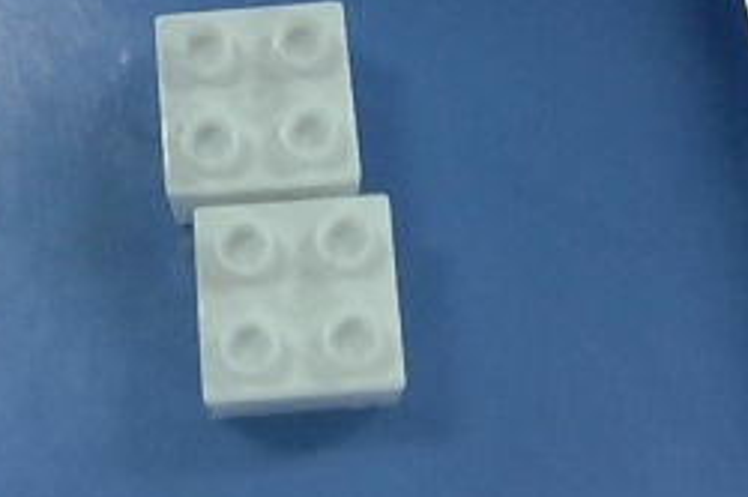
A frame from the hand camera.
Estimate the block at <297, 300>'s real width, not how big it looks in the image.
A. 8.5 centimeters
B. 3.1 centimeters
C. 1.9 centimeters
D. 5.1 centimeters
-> B. 3.1 centimeters
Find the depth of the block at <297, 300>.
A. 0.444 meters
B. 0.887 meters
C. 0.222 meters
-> C. 0.222 meters
